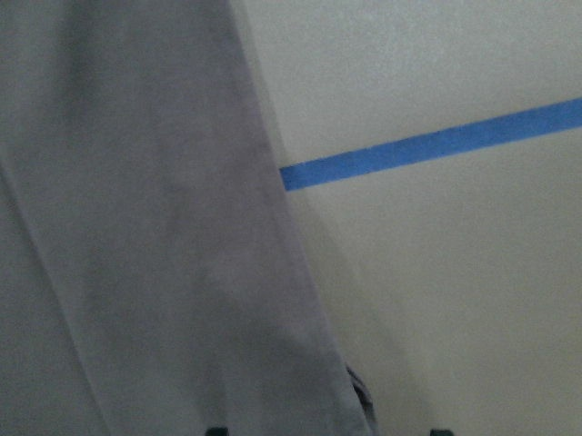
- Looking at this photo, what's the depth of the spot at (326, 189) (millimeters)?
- 167 millimetres
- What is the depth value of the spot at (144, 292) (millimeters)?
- 178 millimetres
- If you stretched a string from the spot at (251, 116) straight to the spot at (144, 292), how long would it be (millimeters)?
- 86 millimetres
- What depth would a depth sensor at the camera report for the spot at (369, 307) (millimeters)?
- 165 millimetres
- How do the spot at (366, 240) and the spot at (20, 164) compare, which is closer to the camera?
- the spot at (366, 240)
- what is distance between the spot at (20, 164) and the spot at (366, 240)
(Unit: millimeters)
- 158 millimetres
